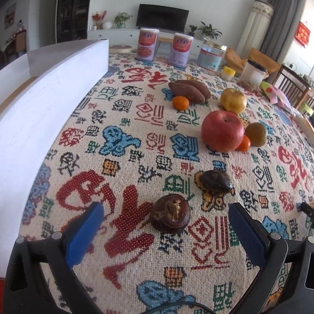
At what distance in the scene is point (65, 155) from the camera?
0.184 meters

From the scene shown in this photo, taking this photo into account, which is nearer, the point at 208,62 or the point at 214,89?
the point at 214,89

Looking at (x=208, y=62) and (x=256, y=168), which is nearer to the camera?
(x=256, y=168)

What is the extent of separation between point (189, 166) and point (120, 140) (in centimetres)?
10.3

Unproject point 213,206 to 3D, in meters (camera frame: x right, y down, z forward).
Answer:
(0.069, 0.062, 0.171)

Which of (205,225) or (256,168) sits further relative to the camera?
(256,168)

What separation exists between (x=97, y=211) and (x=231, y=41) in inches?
124.73

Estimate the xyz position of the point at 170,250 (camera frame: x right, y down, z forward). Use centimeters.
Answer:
(1.2, 9.7, 13.4)

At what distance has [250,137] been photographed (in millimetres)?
240

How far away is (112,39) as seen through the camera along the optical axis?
204.7cm

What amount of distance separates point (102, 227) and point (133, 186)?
0.199 feet

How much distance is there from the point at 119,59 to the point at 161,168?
1.436 ft

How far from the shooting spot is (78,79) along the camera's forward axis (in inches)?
8.63

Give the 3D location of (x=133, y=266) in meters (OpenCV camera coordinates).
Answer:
(-0.025, 0.108, 0.119)

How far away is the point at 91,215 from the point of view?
8.9 centimetres

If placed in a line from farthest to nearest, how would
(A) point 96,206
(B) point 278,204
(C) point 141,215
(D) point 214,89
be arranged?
(D) point 214,89 → (B) point 278,204 → (C) point 141,215 → (A) point 96,206

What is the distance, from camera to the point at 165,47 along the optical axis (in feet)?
6.891

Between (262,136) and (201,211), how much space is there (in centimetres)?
18.3

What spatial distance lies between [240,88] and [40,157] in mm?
598

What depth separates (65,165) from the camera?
0.574 feet

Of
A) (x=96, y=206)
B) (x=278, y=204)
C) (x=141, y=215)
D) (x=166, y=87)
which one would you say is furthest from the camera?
(x=166, y=87)

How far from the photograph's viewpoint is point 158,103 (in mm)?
284

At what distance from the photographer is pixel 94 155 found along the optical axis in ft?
0.628
